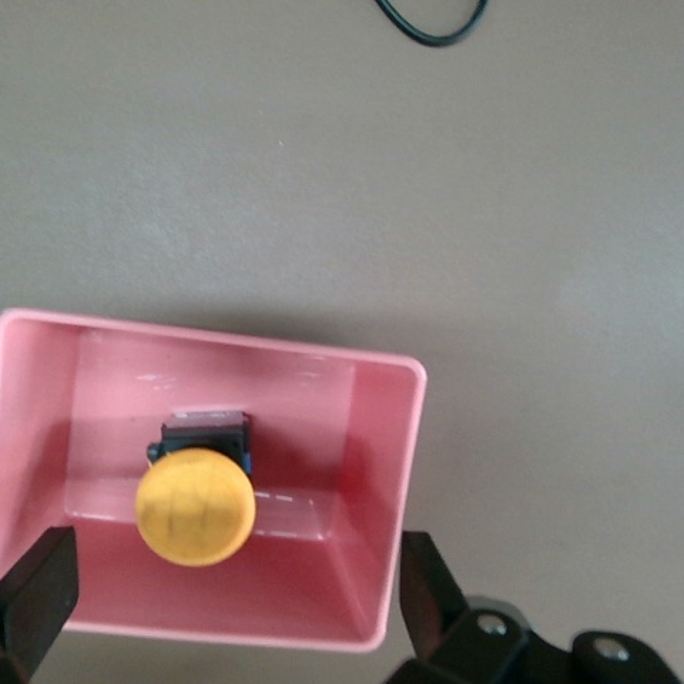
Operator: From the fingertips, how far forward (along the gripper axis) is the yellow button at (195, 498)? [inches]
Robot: Looking down the gripper's axis, the fingertips are behind the yellow button at (195, 498) by 0.6 in.
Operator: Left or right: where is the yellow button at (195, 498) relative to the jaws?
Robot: With respect to the fingers, the yellow button at (195, 498) is located on the left.
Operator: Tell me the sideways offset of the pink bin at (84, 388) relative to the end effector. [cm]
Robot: The side offset from the fingertips to the pink bin at (84, 388) works out to 7.7 cm to the left.
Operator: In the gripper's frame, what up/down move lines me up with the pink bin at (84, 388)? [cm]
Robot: The up/down offset of the pink bin at (84, 388) from the tool axis, in the gripper's own frame, is 3.0 cm up.
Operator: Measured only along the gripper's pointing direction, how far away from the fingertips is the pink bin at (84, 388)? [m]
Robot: In the pointing direction, the distance still to close between the jaws and the pink bin at (84, 388) is 0.091 m.
